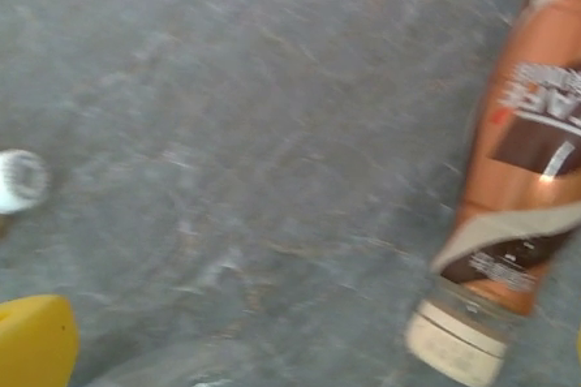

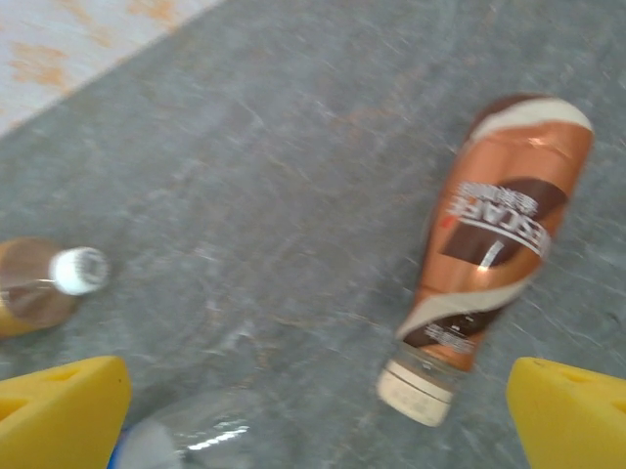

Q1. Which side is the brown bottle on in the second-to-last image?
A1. right

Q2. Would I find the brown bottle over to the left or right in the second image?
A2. right

